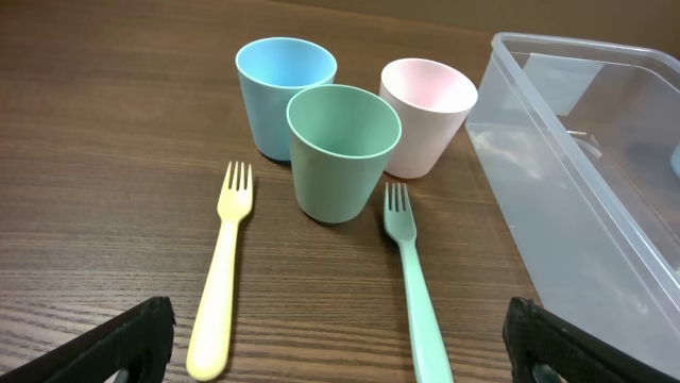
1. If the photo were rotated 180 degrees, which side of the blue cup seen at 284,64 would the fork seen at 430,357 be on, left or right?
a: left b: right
a: left
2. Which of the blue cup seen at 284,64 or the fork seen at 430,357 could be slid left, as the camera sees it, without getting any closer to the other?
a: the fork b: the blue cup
b: the blue cup
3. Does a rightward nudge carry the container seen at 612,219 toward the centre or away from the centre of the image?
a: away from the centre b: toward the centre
a: away from the centre
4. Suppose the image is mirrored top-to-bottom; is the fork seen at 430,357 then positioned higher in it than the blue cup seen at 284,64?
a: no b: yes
b: yes
